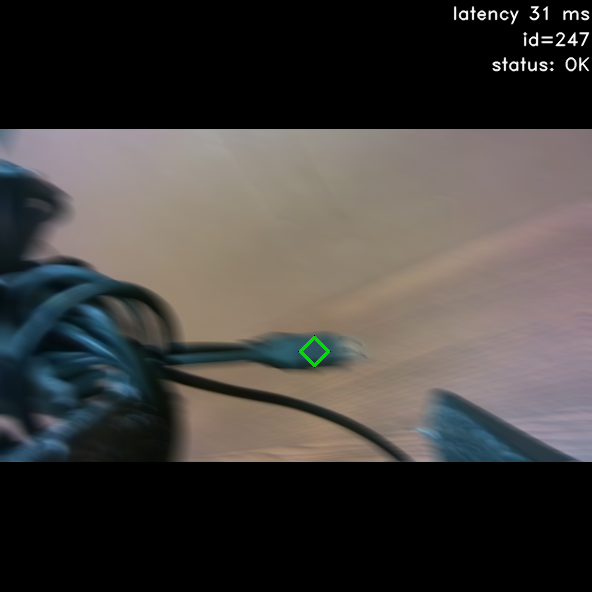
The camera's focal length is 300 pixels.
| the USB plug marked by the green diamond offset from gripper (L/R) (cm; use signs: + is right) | 0.8 |
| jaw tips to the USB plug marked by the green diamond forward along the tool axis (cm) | 2.7 |
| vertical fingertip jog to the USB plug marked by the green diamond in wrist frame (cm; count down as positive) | -0.1 |
